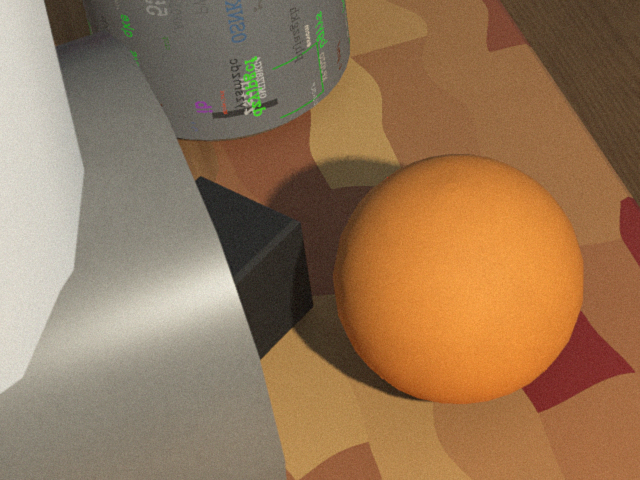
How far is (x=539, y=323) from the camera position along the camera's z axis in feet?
1.53

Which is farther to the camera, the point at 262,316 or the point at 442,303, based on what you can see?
the point at 262,316

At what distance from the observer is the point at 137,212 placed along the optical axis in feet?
0.94

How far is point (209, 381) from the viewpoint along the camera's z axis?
28.8cm

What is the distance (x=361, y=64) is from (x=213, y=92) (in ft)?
0.21

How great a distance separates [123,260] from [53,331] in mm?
15

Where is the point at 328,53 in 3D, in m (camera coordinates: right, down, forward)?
(0.003, -0.059, 0.586)

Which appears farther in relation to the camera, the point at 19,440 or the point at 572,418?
the point at 572,418

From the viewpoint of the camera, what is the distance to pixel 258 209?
51.4 cm

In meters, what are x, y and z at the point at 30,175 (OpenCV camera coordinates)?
(-0.041, -0.009, 0.262)

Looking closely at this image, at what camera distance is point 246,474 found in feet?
0.98

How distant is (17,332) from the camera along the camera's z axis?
10.81 inches

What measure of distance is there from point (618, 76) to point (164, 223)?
4.357ft

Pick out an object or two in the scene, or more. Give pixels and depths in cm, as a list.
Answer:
- ball [458, 279]: 45.8 cm

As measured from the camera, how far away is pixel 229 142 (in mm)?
592

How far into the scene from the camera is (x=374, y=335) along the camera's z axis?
0.47m

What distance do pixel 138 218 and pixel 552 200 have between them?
214 mm

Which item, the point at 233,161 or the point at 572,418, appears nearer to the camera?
the point at 572,418
